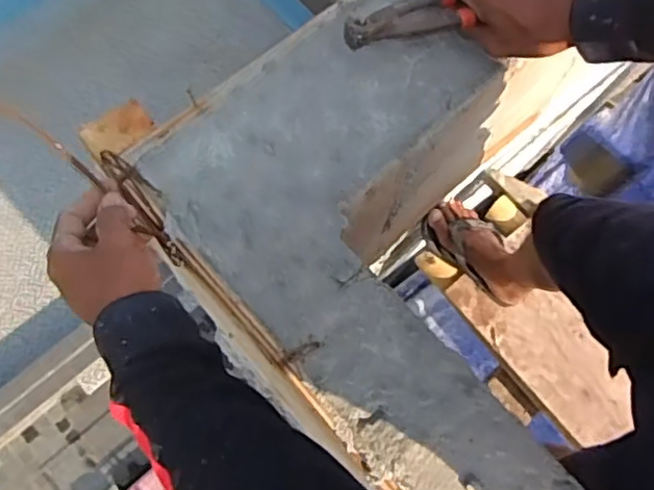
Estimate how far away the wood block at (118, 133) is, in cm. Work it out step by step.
Edges: (87, 149), (148, 112)
True size: about 6.0 cm
Size in pixels = sqrt((148 - 87)^2 + (149 - 112)^2) = 71 px
Focal length: about 650 px
Distance = focal length * true size / size in pixels = 650 * 6.0 / 71 = 54.9 cm
